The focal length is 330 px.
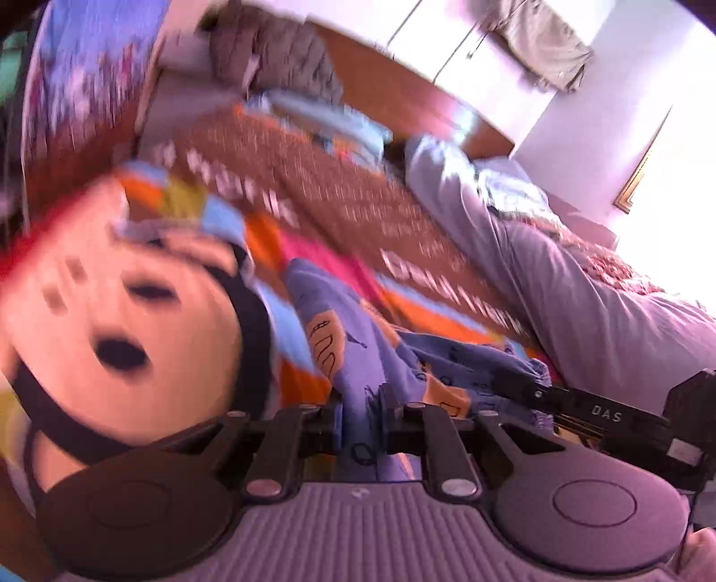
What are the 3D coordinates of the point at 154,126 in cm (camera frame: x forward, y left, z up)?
(104.2, 88.3, 77.9)

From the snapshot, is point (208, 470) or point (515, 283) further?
point (515, 283)

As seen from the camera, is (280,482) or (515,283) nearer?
(280,482)

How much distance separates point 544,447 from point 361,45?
193.4cm

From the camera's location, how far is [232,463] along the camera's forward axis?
0.071 metres

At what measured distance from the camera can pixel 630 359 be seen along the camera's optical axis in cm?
46.6

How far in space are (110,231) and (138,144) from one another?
52.95 inches

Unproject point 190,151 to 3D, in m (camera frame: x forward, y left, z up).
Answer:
(0.412, 0.261, 0.240)

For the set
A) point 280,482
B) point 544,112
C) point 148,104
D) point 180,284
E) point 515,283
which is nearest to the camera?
point 280,482

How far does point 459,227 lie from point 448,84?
127.2cm

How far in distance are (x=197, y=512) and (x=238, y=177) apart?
0.488 m

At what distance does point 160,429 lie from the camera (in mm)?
145

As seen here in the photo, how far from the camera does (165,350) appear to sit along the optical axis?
7.03 inches

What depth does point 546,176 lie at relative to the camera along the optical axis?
65.05 inches

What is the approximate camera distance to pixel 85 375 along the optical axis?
5.25 inches

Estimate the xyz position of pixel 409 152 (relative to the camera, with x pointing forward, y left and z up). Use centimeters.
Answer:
(147.8, -22.9, 76.5)

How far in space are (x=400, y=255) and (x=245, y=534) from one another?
55.8cm

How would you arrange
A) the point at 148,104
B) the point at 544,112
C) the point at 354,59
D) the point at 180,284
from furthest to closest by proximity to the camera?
the point at 544,112 > the point at 354,59 > the point at 148,104 > the point at 180,284

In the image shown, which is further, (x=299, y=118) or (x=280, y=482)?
(x=299, y=118)

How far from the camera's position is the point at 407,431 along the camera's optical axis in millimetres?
94

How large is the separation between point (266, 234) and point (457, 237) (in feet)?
2.449

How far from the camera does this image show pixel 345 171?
91.2 cm

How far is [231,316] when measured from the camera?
23.4cm
